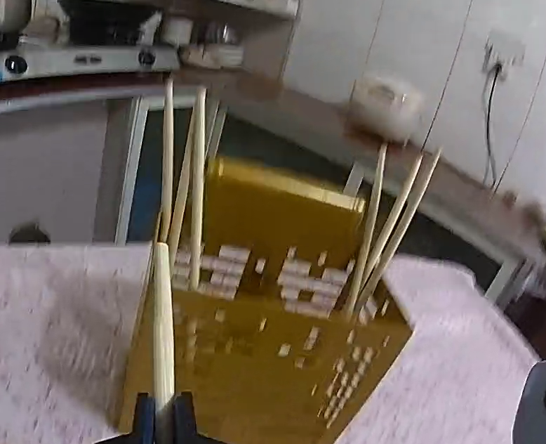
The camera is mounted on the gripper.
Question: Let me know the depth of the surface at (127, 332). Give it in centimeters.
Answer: ~32.2 centimeters

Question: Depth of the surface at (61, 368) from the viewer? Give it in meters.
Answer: ~0.268 meters

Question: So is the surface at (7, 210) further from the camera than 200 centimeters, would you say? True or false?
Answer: false

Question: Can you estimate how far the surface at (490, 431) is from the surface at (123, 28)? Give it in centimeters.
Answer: ~129.5 centimeters

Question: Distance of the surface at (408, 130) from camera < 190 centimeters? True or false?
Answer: true

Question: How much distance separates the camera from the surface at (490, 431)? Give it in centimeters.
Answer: ~37.6 centimeters

